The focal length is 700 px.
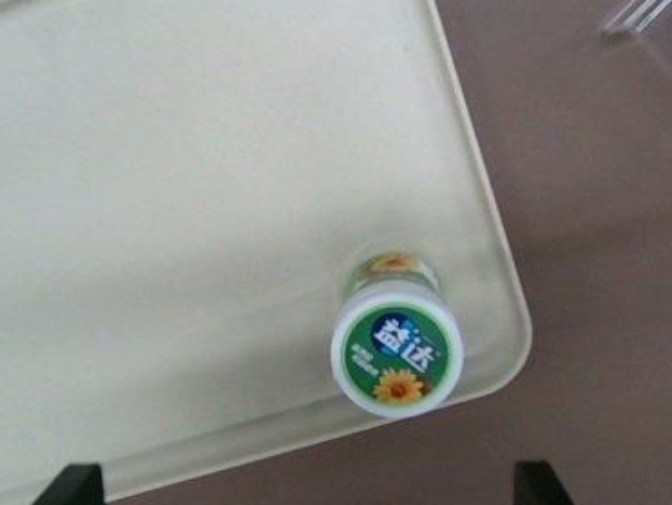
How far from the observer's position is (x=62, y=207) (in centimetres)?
36.8

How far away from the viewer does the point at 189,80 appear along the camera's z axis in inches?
13.72

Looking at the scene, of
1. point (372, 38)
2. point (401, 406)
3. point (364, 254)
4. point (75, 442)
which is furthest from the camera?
point (75, 442)

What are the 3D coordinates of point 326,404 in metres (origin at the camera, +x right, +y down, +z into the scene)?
(-0.005, 0.082, 0.380)

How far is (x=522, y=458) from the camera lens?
1.246ft

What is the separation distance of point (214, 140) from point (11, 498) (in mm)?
241

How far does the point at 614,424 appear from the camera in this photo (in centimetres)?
37.1

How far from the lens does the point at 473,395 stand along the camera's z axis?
1.210 ft

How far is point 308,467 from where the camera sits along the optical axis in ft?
1.282

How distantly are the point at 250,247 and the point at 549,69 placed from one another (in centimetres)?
17.5

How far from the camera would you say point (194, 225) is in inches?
14.35

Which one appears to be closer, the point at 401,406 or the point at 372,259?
the point at 401,406

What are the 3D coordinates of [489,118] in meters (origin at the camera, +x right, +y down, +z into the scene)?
(0.077, -0.067, 0.343)

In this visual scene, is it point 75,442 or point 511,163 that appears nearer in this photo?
point 511,163

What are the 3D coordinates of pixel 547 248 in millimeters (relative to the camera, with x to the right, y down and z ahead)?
(109, -2, 354)

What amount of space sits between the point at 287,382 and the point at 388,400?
4.81 inches

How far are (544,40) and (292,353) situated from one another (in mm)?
205

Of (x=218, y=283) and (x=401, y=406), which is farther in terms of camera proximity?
(x=218, y=283)

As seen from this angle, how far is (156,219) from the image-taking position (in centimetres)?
36.6

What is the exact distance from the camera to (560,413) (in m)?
0.372

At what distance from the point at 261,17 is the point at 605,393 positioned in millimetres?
264

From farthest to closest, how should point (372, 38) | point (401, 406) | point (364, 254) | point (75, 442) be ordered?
point (75, 442)
point (364, 254)
point (372, 38)
point (401, 406)

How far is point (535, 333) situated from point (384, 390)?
131mm
